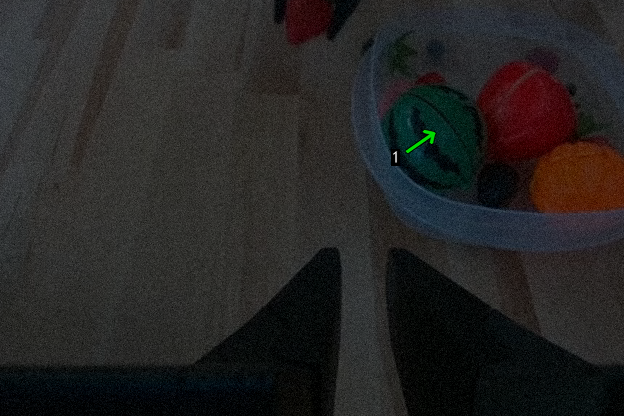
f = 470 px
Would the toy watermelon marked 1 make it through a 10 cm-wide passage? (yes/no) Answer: Yes.
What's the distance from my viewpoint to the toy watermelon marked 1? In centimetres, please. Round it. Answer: 24 cm.
